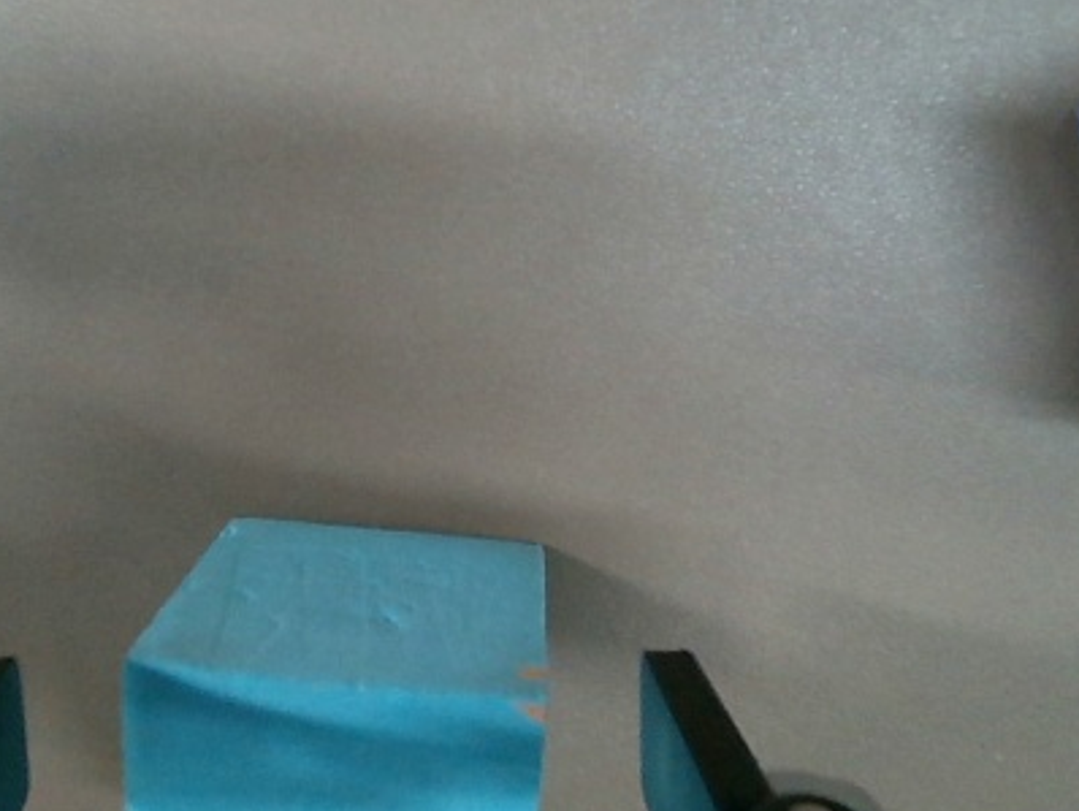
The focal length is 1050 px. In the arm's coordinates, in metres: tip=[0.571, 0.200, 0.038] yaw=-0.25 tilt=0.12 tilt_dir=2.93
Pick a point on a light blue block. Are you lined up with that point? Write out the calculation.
Light blue block: pixel (334, 722)
Where the gripper would land: (336, 668)
Offset right in the picture ≈ 0.003 m
Offset up in the picture ≈ 0.003 m
Picture right, in the arm's axes = (cos(yaw), sin(yaw)) = (cos(-0.25), sin(-0.25)) = (0.969, -0.247)
Picture up, in the arm's axes = (-sin(yaw), cos(yaw)) = (0.247, 0.969)
Move = offset right × picture right + offset up × picture up = 0.003 × (0.969, -0.247) + 0.003 × (0.247, 0.969) = (0.004, 0.002) m
Goal = tip + move = (0.571, 0.200) + (0.004, 0.002) = (0.575, 0.202) m
Distance to move = √(0.004² + 0.002²) = 0.004 m
Lined up (within 0.02 m)? 0.004 < 0.02, so yes
